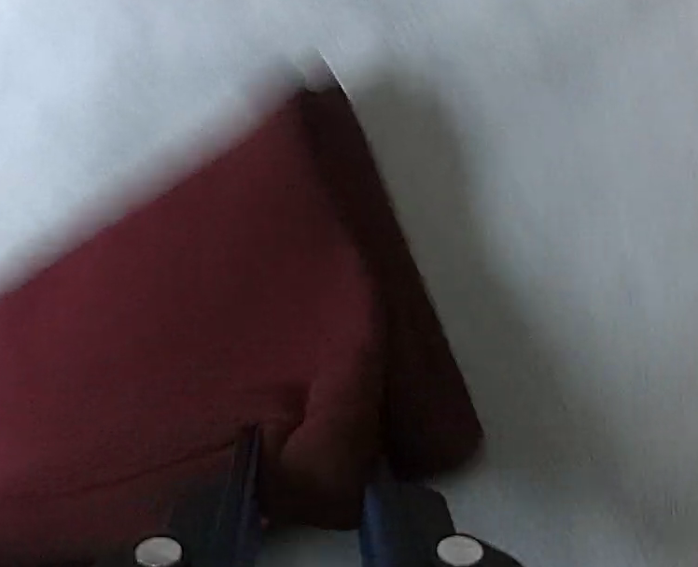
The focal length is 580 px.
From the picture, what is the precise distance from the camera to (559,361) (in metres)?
0.130

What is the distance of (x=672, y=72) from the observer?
141mm

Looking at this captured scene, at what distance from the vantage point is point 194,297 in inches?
6.94

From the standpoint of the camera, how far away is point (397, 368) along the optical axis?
0.455ft

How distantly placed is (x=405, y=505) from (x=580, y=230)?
88mm

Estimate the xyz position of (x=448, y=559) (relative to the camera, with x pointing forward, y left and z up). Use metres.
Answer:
(0.071, -0.014, -0.037)

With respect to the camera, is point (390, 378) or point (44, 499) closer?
point (390, 378)

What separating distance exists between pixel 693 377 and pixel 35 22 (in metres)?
0.631

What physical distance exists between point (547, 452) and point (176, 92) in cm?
23.3

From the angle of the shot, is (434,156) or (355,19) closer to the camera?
(434,156)

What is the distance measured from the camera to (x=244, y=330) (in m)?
0.164

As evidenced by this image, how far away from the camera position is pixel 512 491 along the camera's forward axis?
0.124 m

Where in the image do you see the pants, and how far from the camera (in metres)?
[138, 347], 0.182 metres

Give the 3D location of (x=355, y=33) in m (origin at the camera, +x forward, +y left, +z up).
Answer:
(0.209, -0.004, 0.098)

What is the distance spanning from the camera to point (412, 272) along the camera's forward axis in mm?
154

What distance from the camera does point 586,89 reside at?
15.3 cm

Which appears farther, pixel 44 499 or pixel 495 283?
pixel 44 499

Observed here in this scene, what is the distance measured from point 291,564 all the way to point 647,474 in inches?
3.85
